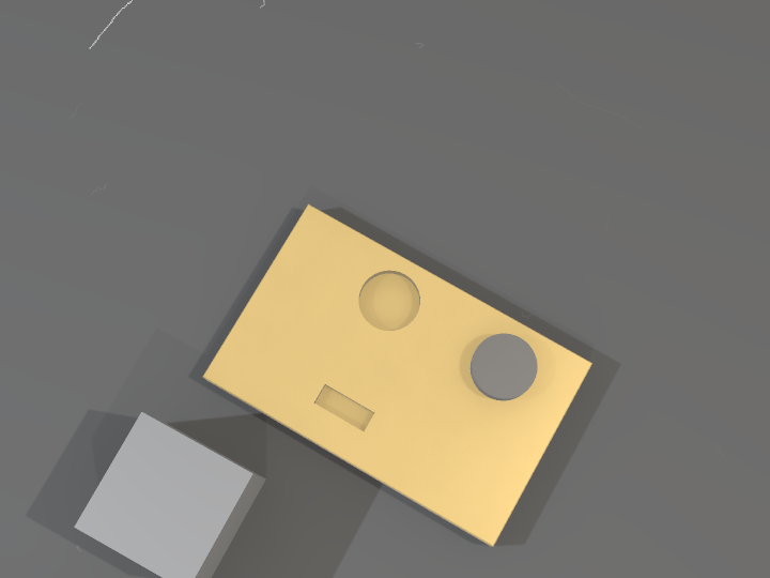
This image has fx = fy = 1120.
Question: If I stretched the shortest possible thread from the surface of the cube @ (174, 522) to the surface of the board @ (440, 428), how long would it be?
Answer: 0.027 meters

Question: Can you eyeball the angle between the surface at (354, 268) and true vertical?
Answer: 90 degrees

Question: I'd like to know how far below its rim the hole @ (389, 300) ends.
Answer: 0.007 meters

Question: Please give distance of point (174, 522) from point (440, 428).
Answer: 0.133 meters

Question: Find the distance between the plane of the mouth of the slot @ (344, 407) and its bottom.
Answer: 0.005 meters

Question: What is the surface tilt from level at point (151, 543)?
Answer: 0 degrees

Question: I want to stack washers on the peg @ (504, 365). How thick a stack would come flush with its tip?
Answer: 0.009 meters

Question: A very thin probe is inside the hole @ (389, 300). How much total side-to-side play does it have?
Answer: 0.030 meters

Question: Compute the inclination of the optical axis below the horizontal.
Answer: 78 degrees

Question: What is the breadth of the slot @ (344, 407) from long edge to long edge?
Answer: 0.011 meters

